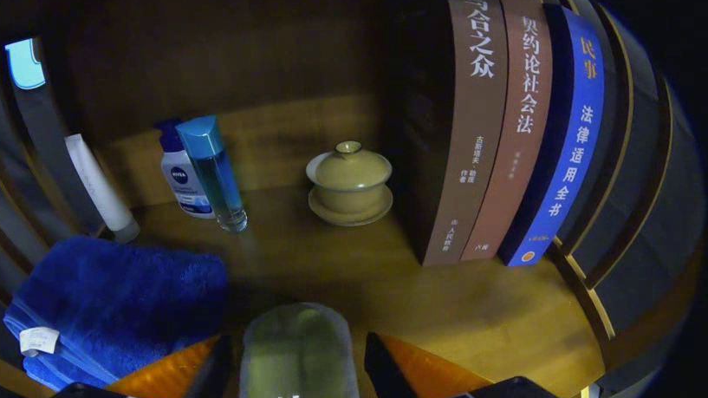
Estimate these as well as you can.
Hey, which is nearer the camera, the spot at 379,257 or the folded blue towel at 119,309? The folded blue towel at 119,309
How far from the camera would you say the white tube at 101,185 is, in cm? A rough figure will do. 22 centimetres
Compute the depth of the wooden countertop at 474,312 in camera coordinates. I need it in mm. 199 millimetres
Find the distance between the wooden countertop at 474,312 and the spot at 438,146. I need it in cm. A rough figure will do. 15 centimetres
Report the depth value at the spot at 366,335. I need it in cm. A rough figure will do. 19 centimetres
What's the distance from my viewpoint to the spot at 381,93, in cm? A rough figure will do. 30 centimetres
